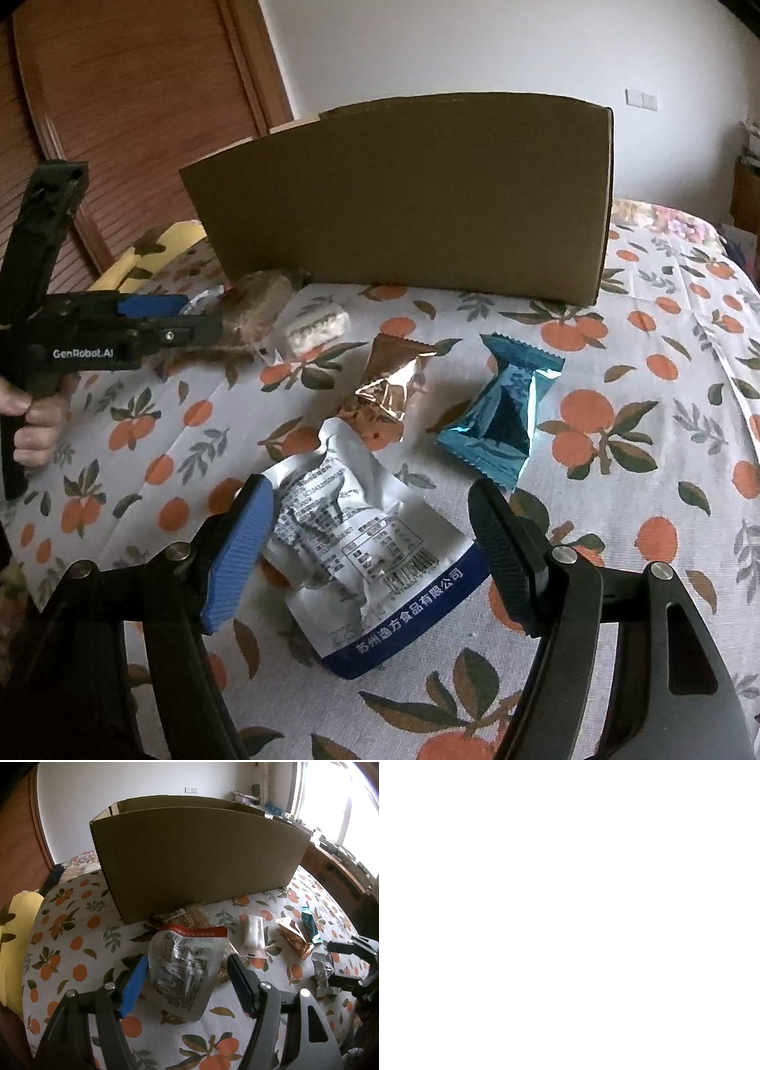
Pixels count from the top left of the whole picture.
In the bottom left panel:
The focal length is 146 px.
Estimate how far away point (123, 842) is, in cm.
8.9
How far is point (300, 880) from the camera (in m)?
0.274
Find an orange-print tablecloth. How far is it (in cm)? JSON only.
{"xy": [78, 942], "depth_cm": 14.0}
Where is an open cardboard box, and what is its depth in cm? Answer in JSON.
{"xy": [199, 857], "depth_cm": 12.5}
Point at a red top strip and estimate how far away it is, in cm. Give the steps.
Position in the image: (197, 932)
Edges: (159, 930), (227, 932)
Span in the image = √((227 − 159)² + (932 − 930)²) = 68 px
Actual span ≈ 5.8 cm
Depth = focal length × actual span / span in the image = 146 × 5.8 / 68 = 12.5 cm
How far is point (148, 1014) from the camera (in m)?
0.103
